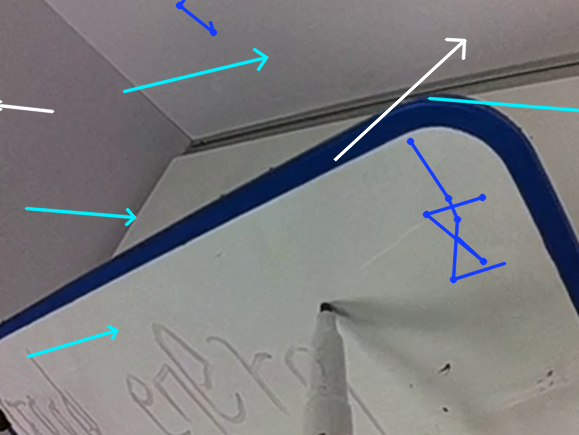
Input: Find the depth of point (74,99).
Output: 77.6 centimeters
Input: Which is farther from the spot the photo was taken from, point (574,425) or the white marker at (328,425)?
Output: Point (574,425)
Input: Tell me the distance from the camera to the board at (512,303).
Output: 12.5 centimeters
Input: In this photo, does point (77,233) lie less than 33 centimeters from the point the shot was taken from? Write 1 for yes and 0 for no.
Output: 0
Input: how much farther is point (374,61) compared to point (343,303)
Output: 42.3 centimeters
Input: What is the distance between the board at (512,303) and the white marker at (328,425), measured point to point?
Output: 5.2 centimeters
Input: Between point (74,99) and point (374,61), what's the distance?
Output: 44.5 centimeters
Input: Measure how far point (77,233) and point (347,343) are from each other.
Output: 69.4 centimeters
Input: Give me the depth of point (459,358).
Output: 13.9 centimeters
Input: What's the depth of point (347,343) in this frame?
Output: 15.1 centimeters
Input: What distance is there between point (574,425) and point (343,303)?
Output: 7.1 centimeters
